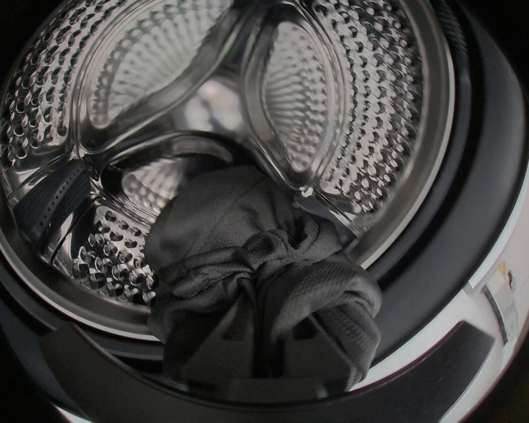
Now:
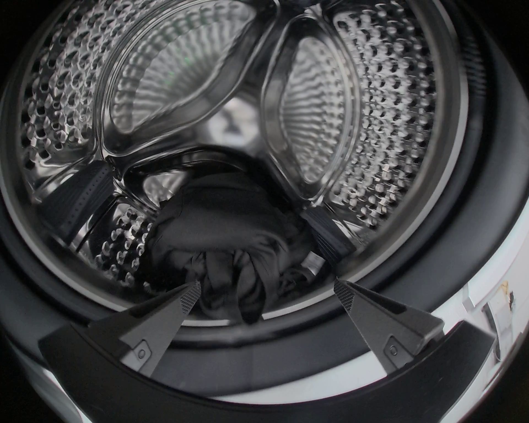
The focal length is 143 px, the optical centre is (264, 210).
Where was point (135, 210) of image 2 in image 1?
[114, 212]
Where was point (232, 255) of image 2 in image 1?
moved
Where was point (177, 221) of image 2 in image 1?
moved
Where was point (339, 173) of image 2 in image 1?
[329, 158]
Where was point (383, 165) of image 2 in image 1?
[373, 146]
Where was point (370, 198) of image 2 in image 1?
[364, 182]
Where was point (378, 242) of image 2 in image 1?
[383, 218]
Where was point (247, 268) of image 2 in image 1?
moved
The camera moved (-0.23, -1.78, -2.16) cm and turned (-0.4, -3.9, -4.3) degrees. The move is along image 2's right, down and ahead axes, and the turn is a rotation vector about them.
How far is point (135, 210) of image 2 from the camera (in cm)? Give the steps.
In image 1: (114, 212)
Lens distortion: too large to triangulate
Estimated depth: about 22.7 cm
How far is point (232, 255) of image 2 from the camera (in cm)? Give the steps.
In image 1: it moved, so can't triangulate
Estimated depth: about 12.3 cm
